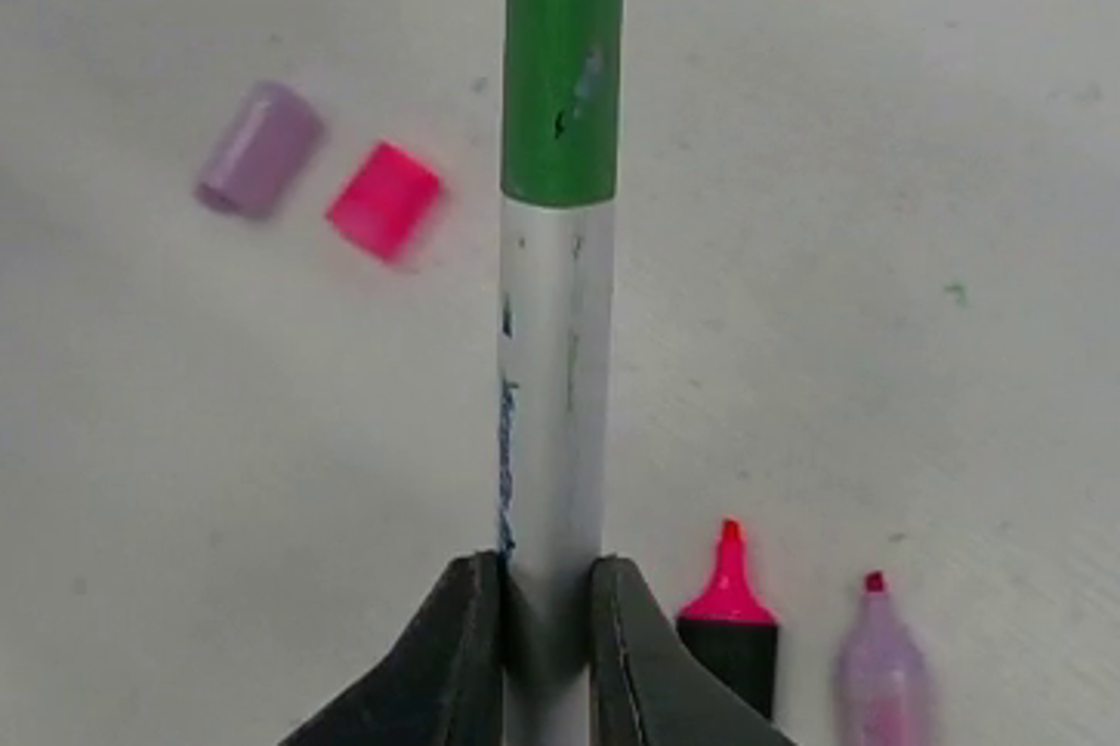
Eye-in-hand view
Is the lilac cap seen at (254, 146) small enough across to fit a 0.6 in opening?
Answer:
No.
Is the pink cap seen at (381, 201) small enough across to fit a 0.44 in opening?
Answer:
No.
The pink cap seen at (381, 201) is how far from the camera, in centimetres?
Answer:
36.9
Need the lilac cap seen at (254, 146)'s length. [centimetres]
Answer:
4.4
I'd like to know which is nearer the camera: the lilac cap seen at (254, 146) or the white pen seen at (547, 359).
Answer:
white pen
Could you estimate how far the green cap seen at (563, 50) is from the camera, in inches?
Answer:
4.8
